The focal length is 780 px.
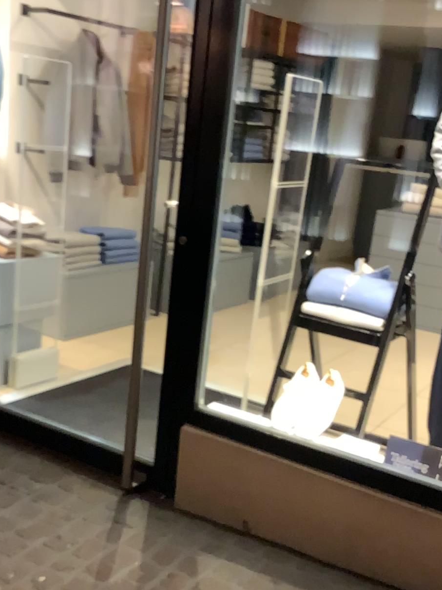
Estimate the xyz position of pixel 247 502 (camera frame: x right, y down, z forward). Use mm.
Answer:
(90, 698, 2601)

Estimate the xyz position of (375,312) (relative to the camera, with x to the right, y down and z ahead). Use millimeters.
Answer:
(567, 66, 2877)

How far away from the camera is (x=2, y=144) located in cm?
438

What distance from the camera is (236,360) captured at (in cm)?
478

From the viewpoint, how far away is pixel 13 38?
172 inches

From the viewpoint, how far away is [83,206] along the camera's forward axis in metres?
4.82

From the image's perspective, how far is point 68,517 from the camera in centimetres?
264

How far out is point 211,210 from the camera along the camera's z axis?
259 cm

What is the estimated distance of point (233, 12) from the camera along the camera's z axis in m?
2.46

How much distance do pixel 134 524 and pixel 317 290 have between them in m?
1.09

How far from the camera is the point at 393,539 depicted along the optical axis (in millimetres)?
2356

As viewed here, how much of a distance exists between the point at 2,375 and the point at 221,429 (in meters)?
1.77

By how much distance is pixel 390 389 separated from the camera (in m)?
4.56

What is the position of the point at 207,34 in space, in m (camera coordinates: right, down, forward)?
(-0.04, -0.80, 2.45)
